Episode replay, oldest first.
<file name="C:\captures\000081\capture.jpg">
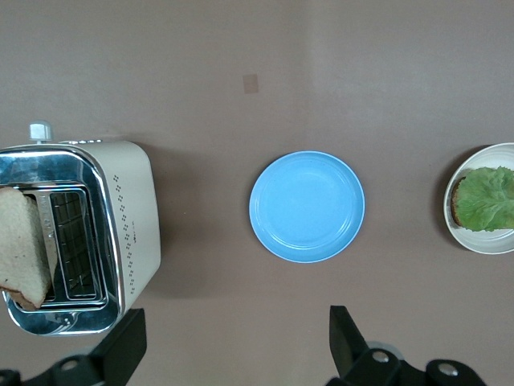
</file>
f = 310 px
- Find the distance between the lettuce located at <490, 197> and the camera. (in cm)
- 52cm.
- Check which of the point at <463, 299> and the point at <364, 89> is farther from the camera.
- The point at <463, 299>.
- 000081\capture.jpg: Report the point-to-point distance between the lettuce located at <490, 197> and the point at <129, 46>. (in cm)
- 65cm.
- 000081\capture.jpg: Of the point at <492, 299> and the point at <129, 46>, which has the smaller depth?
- The point at <129, 46>.
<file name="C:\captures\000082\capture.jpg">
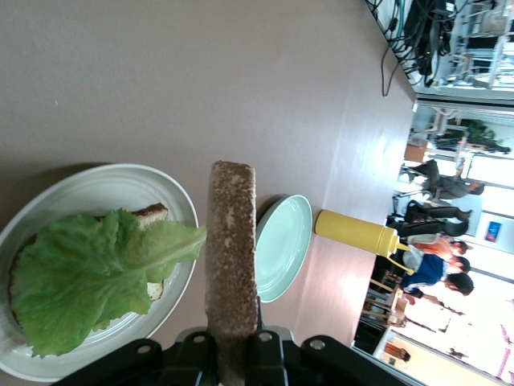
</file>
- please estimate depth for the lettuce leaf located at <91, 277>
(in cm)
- 26cm.
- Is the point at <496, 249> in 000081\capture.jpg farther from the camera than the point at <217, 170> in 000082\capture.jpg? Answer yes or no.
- Yes.
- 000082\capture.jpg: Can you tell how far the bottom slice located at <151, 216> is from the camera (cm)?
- 32cm.
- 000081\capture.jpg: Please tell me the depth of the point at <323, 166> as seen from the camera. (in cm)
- 53cm.
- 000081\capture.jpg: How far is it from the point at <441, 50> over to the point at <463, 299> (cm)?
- 46cm.
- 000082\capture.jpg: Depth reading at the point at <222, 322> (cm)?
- 11cm.
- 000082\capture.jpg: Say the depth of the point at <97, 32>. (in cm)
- 25cm.
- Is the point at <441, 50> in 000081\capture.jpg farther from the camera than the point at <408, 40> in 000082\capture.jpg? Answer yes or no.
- No.
